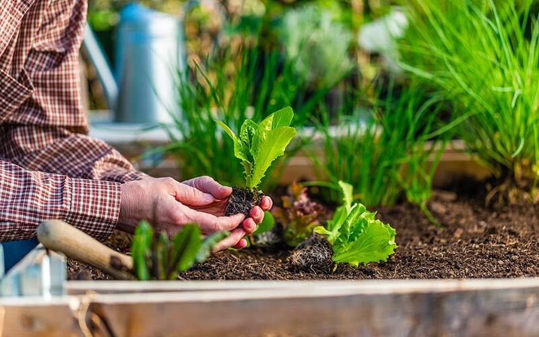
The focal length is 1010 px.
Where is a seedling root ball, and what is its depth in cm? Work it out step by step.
Pixel: (242, 201)
Endpoints: (224, 210), (261, 192)
Apparent size = √((261 - 224)² + (210 - 192)²) = 41 px
True size ≈ 5.4 cm
Distance from the camera = focal length × true size / apparent size = 1010 × 5.4 / 41 = 133.0 cm
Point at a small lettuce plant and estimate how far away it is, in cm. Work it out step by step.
Pixel: (257, 154)
Endpoints: (233, 213), (283, 108)
Apparent size = √((283 - 233)² + (213 - 108)²) = 116 px
True size ≈ 14.6 cm
Distance from the camera = focal length × true size / apparent size = 1010 × 14.6 / 116 = 127.1 cm
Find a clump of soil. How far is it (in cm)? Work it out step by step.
Pixel: (312, 255)
Endpoints: (288, 259), (332, 253)
Apparent size = √((332 - 288)² + (259 - 253)²) = 44 px
True size ≈ 6.0 cm
Distance from the camera = focal length × true size / apparent size = 1010 × 6.0 / 44 = 137.7 cm
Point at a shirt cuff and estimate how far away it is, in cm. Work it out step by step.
Pixel: (93, 206)
Endpoints: (81, 179), (108, 236)
Apparent size = √((108 - 81)² + (236 - 179)²) = 63 px
True size ≈ 8.3 cm
Distance from the camera = focal length × true size / apparent size = 1010 × 8.3 / 63 = 133.1 cm
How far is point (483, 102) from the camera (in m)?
1.63
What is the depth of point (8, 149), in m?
1.53
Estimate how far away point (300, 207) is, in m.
1.52
